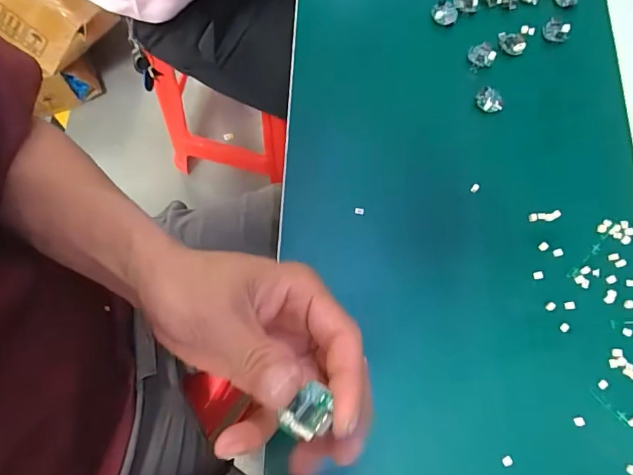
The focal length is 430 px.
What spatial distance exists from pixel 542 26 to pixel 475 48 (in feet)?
0.235

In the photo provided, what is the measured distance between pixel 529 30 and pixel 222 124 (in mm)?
911

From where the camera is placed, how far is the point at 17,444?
0.291m

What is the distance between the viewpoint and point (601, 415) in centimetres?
31.2

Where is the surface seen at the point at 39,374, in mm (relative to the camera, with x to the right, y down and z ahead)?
(-196, 97, 303)

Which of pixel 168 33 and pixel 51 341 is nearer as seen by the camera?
pixel 51 341

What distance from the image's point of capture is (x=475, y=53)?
0.395m

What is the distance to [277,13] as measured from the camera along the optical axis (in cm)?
58.0

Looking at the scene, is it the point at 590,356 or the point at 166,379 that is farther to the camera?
the point at 166,379

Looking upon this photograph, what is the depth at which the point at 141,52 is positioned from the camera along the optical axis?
66.5 cm

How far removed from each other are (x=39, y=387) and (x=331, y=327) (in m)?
0.232

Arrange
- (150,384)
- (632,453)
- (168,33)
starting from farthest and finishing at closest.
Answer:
1. (168,33)
2. (150,384)
3. (632,453)

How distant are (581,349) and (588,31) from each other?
289mm

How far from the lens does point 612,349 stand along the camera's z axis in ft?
1.068

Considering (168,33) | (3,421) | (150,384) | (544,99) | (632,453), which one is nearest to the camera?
(3,421)

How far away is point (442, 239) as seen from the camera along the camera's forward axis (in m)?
0.354

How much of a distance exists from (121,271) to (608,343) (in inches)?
13.70

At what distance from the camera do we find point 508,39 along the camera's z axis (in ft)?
1.320

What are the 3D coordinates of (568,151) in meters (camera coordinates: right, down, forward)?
(0.212, -0.072, 0.368)

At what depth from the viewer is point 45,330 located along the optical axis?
1.013 feet

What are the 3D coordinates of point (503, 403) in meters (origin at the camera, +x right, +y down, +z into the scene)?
(0.138, 0.123, 0.317)

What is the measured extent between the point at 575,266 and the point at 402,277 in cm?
13.6

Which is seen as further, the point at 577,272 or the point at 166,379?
the point at 166,379
